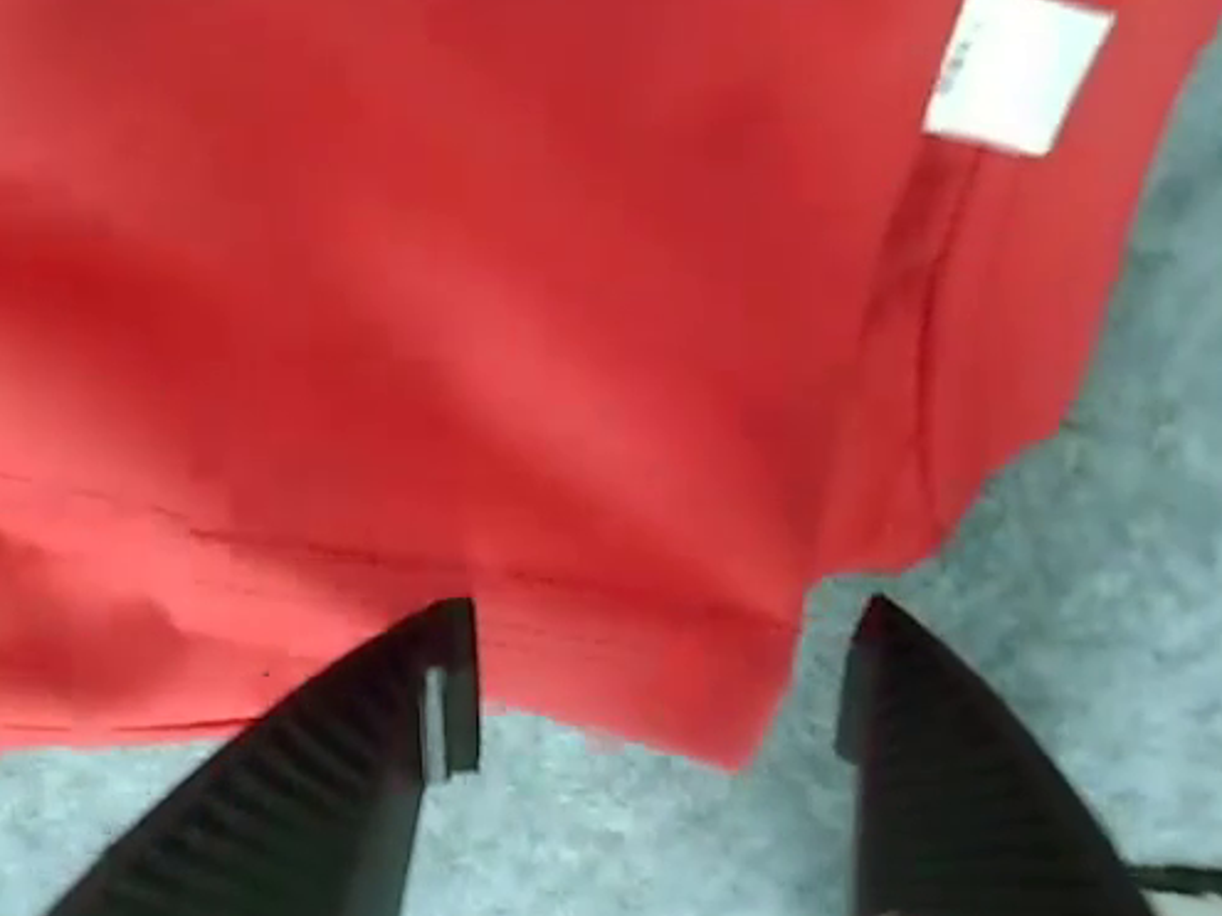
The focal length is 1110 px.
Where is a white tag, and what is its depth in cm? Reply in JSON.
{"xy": [1015, 67], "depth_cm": 12.3}
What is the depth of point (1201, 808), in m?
0.194
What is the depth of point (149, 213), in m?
0.127
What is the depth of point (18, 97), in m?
0.121
